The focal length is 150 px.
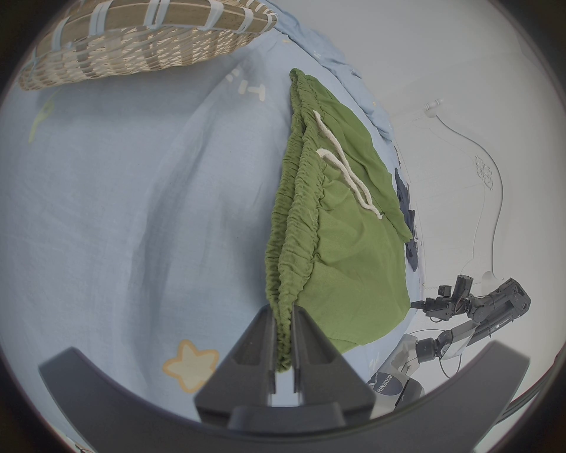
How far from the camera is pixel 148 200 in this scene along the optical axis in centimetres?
6.9

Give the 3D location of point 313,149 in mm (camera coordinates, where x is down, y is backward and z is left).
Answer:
(-66, -122, -27)

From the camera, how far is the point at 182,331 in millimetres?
67

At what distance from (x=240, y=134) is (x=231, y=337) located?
15.2 centimetres

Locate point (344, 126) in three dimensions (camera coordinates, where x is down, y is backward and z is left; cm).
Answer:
(-12.9, -16.6, -8.0)

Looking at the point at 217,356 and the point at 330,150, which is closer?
the point at 217,356

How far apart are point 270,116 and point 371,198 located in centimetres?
19.0

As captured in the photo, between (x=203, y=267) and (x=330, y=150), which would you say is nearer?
(x=203, y=267)

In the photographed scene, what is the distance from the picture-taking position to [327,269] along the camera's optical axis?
0.342 ft

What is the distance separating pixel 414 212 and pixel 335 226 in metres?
0.69

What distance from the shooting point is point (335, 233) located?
11.6cm

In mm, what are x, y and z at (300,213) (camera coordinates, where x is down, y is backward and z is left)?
(-8, -96, -11)

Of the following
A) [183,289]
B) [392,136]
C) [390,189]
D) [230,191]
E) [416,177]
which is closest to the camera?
[183,289]

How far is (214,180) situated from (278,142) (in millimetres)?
82

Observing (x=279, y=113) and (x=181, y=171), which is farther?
(x=279, y=113)

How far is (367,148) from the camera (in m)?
0.20

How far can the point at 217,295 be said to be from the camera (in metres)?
0.09

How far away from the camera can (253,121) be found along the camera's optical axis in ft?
0.41

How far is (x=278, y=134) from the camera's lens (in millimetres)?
144

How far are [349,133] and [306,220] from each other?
15.5 cm

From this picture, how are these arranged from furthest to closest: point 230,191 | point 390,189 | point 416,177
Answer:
1. point 416,177
2. point 390,189
3. point 230,191

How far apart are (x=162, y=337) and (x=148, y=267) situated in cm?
4.0

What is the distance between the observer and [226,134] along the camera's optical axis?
0.348 ft
